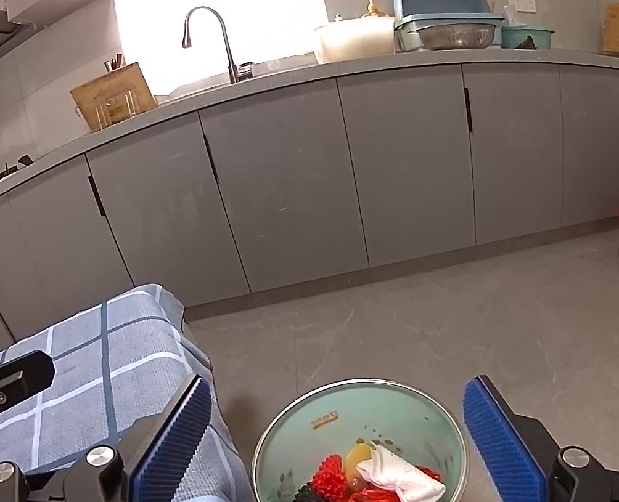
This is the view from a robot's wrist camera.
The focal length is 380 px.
I'd like the distance from the camera to pixel (403, 199). Say it as you would aloud. One hundred twenty-two centimetres.
I'd like the distance from the camera to pixel (351, 284). Say it as you would aloud. One hundred thirty-five centimetres.
I'd like the distance from the camera to pixel (329, 287). Say it as you would aloud. One hundred thirty-five centimetres.
I'd like the distance from the camera to pixel (229, 63). Say it as you would aloud. One hundred thirty-nine centimetres.
I'd like the distance from the camera to pixel (350, 467). Say it as you would aloud. Forty-four centimetres.
I'd like the distance from the camera to pixel (135, 252). Say it as you would aloud. One hundred twenty-five centimetres.
how far away is pixel (14, 279) from the camera in this shot
Say it as you would aloud. One hundred twenty-six centimetres.
Tell me how far it is between pixel (350, 467) and pixel (229, 63). Say it as you would aloud. One hundred forty-six centimetres.
